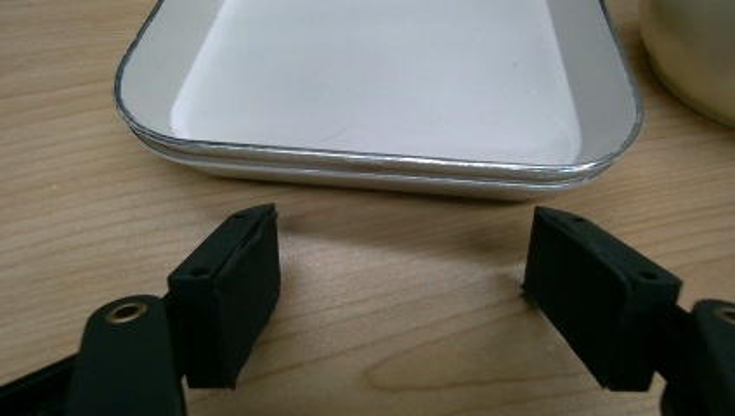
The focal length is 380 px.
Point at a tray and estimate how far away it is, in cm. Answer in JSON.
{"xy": [458, 97], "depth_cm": 13.3}
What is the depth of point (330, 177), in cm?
10.3
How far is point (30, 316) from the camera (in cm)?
10.0
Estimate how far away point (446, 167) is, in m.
0.094
